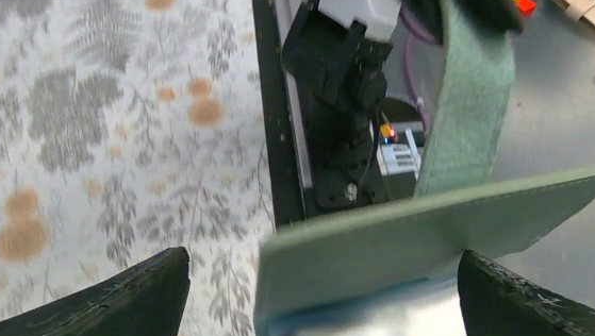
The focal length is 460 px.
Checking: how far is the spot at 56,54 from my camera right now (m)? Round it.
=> Around 0.58 m
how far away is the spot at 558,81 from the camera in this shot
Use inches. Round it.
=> Around 22 in
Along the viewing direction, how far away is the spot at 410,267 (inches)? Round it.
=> Around 6 in
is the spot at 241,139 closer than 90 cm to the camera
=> Yep
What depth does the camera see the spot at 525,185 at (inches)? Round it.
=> Around 5 in
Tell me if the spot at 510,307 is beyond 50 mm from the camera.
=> Yep
